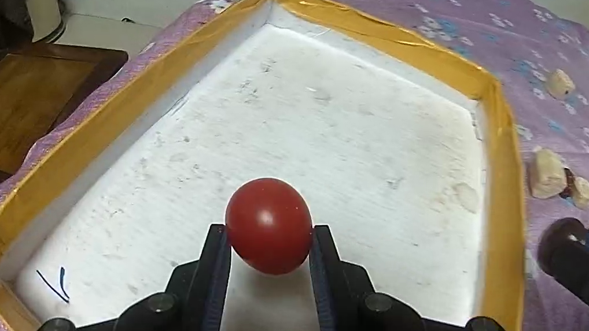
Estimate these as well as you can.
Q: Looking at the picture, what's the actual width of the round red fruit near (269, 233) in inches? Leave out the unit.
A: 1.1
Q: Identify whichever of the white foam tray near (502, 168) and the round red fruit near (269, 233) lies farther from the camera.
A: white foam tray
